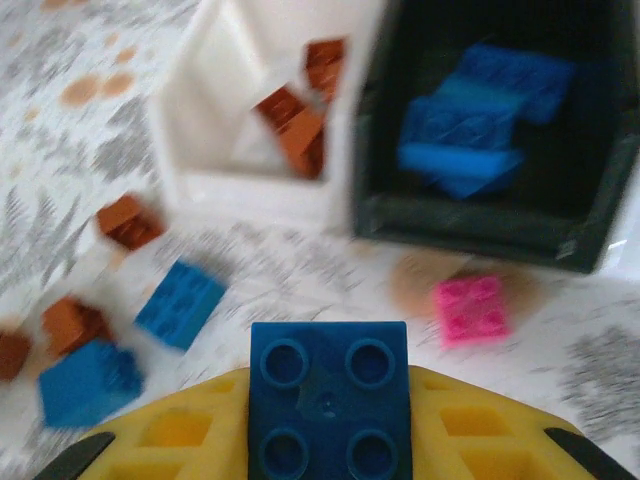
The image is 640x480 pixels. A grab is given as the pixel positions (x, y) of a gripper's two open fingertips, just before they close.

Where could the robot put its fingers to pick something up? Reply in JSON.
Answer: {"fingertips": [[145, 283], [218, 357]]}

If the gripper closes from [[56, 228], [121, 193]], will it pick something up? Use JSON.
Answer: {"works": false, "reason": "misses"}

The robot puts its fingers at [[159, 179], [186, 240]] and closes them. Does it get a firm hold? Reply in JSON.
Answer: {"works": false, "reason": "slips"}

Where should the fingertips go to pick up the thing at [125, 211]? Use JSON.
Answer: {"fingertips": [[120, 264], [157, 196]]}

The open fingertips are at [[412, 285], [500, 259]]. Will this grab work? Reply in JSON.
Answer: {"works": false, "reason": "slips"}

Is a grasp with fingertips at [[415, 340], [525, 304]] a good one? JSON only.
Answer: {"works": true}

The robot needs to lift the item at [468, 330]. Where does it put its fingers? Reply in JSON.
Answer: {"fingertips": [[416, 321], [519, 312]]}

